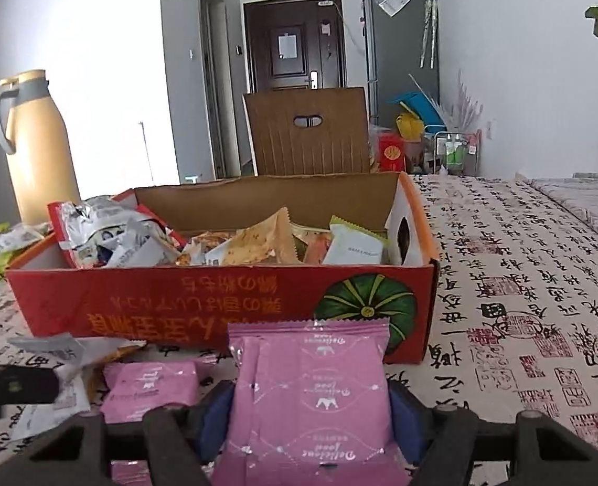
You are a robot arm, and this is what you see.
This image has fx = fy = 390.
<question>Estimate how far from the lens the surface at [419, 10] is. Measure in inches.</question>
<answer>The depth is 101.8 inches.</answer>
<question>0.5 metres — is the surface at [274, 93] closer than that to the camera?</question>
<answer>No</answer>
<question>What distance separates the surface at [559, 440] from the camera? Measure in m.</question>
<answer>Approximately 0.065 metres.</answer>
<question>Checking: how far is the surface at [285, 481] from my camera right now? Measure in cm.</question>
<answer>Its depth is about 10.1 centimetres.</answer>
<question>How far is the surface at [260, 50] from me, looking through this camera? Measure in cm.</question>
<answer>Looks like 449.9 centimetres.</answer>
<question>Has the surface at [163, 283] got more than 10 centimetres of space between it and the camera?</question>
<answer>Yes</answer>
